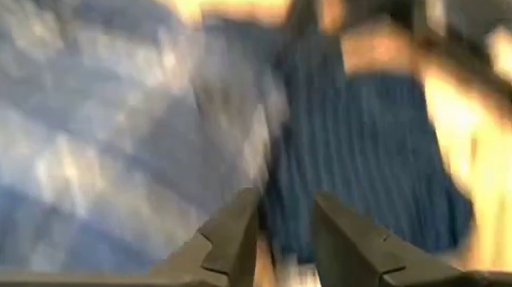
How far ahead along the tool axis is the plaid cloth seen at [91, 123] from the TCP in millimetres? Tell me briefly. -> Approx. 190 mm.
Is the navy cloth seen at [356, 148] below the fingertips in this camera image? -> No.
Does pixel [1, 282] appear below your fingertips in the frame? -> Yes.
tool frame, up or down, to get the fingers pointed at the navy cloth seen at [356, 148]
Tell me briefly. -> Move down.
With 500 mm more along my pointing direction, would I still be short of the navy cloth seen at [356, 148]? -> no
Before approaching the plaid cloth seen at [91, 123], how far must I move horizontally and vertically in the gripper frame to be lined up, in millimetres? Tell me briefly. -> It's 151 mm left and 28 mm down.
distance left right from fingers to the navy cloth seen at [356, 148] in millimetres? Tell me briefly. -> It's 91 mm right.
